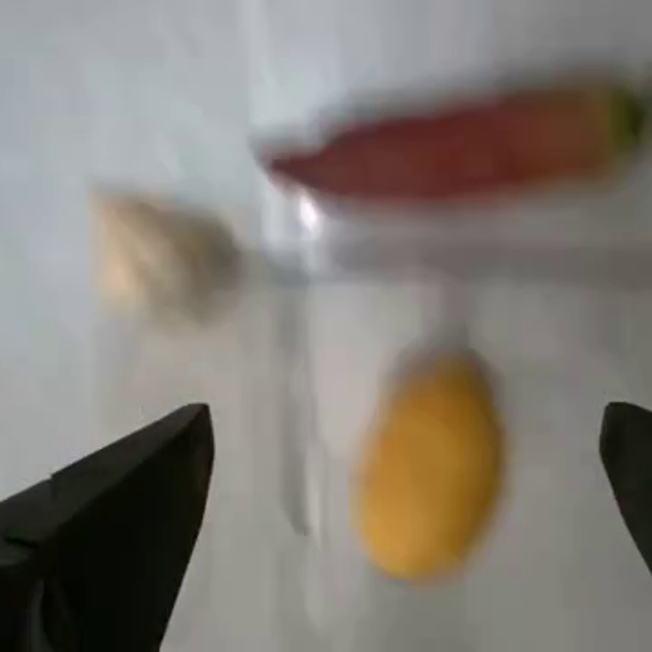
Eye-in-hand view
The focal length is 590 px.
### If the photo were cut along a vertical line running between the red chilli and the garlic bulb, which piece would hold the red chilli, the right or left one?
right

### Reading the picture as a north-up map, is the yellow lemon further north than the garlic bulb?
no

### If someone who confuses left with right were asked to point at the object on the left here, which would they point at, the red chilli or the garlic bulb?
the red chilli

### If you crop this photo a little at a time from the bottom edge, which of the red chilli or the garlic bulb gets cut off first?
the garlic bulb

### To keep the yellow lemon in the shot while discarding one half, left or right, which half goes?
left

